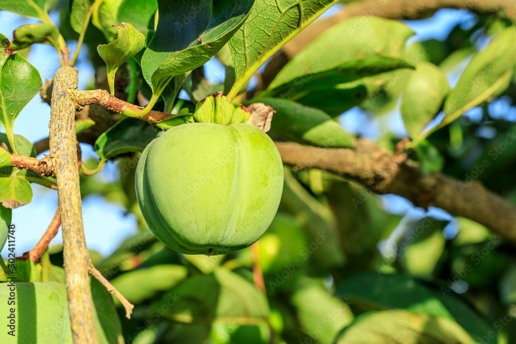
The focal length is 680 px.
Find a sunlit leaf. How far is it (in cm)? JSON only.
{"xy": [305, 125], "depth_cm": 37.1}
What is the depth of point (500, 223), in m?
0.49
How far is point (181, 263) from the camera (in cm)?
49.8
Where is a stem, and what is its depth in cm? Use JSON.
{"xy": [46, 238], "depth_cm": 32.9}
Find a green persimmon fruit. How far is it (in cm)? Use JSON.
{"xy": [209, 186], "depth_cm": 27.5}
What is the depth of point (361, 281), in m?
0.48
